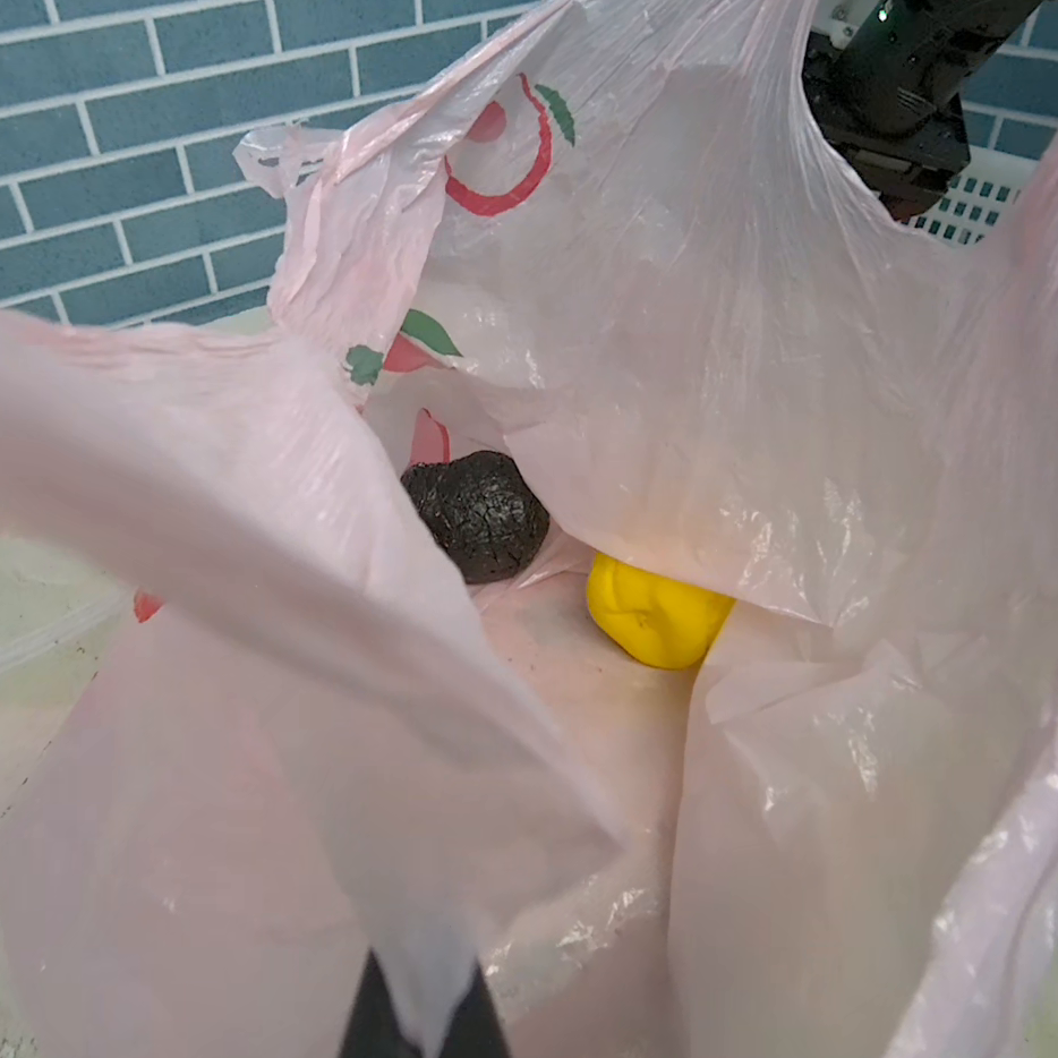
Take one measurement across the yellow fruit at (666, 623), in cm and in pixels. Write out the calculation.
Physical size ~ 5.3 cm
Opposite edges: (587, 596), (713, 640)
Size in pixels = sqrt((713 - 587)**2 + (640 - 596)**2) = 133 px
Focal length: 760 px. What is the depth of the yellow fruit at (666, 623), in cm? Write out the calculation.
Depth = focal length * physical size / size in pixels = 760 * 5.3 / 133 = 30.3 cm
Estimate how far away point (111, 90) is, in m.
0.57
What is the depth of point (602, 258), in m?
0.27
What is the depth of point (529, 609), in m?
0.36
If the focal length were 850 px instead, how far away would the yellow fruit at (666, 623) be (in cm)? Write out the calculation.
Depth = focal length * physical size / size in pixels = 850 * 5.3 / 133 = 33.9 cm
